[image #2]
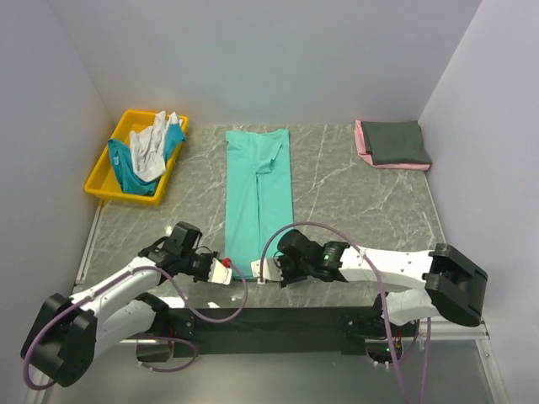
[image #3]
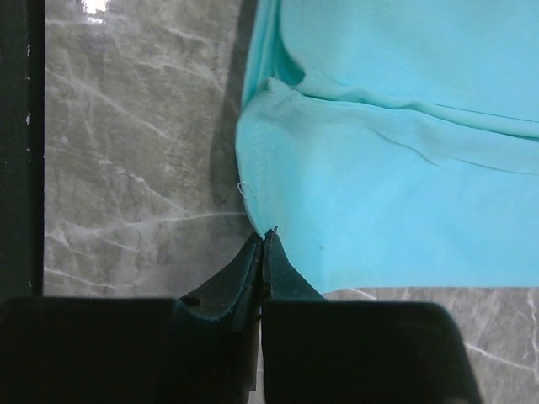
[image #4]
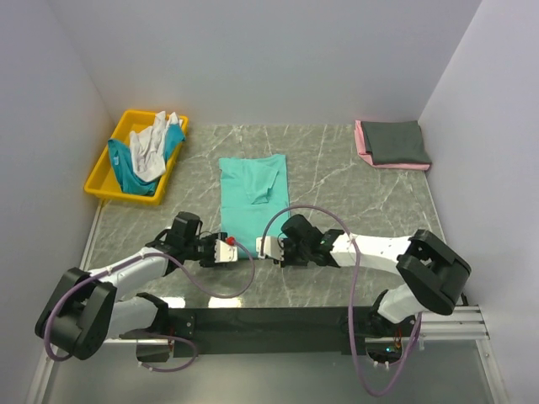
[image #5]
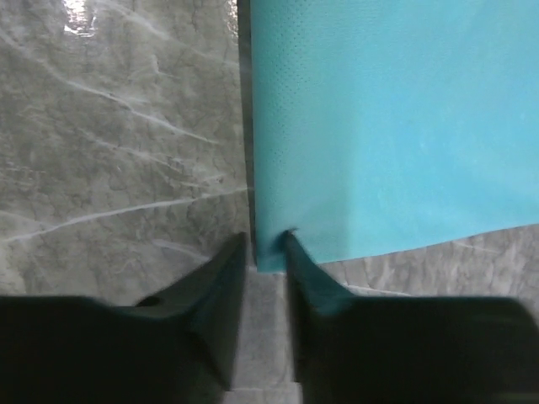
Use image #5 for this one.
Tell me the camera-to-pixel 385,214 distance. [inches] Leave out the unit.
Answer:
6.3
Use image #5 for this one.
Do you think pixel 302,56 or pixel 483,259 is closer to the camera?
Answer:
pixel 302,56
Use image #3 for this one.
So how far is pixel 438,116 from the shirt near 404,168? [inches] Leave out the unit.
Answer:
1.3
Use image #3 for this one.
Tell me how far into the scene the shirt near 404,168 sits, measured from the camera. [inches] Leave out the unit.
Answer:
7.6
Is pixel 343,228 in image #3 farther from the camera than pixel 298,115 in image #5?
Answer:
Yes
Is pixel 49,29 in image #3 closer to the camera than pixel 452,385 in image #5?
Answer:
No
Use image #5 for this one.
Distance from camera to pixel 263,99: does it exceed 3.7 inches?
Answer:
Yes
